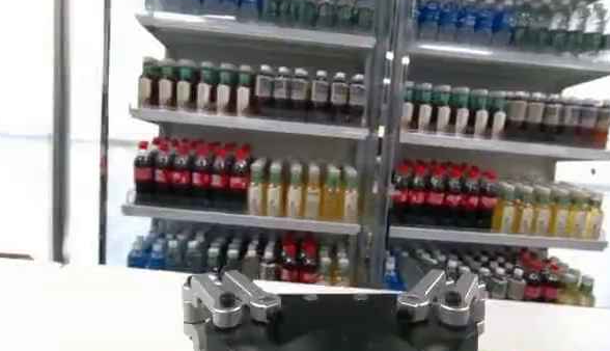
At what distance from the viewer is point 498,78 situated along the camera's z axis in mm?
1557

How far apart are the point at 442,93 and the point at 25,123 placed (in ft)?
7.089

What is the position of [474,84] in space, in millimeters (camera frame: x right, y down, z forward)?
(782, -418, 1564)

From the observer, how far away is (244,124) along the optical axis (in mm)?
1267

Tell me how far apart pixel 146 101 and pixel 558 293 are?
1.765 meters

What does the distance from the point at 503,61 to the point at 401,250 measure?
0.858 meters

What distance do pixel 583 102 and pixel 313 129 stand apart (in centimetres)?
107.4

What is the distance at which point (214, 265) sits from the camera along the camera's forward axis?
129.7cm

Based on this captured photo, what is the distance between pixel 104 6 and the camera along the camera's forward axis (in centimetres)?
115.8

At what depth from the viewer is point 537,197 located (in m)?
1.330

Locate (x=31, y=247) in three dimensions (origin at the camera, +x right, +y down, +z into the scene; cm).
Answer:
(-156.1, 41.2, 195.3)

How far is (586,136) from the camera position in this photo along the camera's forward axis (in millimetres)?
1356

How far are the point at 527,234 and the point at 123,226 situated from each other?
1.874 meters

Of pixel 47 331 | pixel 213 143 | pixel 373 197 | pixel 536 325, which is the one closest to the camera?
pixel 47 331

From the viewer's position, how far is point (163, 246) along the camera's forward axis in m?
1.308

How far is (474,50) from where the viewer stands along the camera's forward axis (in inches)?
51.04

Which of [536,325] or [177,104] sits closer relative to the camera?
[536,325]

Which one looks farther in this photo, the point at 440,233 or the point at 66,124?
the point at 66,124

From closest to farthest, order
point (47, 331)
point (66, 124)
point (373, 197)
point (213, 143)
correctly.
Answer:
point (47, 331), point (373, 197), point (213, 143), point (66, 124)

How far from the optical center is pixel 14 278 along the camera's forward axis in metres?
0.516

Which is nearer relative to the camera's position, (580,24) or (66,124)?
(580,24)

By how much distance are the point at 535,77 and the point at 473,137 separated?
20.41 inches

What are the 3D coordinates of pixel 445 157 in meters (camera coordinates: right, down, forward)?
(0.654, -0.084, 1.582)
